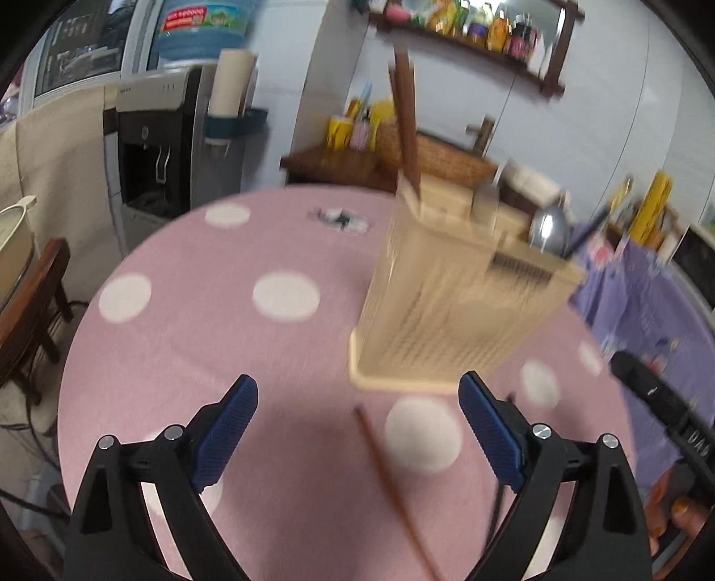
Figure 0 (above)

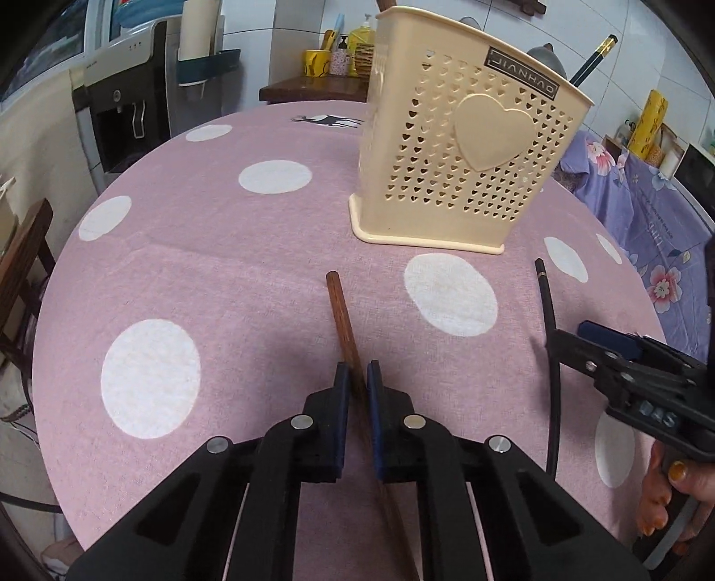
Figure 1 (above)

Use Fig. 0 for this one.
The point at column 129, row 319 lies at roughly 7.7 inches from the camera.
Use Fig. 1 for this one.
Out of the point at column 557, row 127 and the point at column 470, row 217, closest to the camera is the point at column 557, row 127.
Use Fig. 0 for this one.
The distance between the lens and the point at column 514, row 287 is 5.8 inches.
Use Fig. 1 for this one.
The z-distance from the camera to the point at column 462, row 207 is 6.7 inches.
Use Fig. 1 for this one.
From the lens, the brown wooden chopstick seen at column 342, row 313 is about 5.9 inches away.
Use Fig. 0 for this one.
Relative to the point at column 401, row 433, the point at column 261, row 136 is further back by 18.7 inches.
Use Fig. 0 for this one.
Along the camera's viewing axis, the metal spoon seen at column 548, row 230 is 6.5 inches out.
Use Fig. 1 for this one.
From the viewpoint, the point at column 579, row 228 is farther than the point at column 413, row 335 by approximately 6.0 inches.
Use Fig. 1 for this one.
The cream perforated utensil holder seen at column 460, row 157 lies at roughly 5.4 inches from the camera.
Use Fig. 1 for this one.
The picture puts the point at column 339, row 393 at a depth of 3.6 inches.
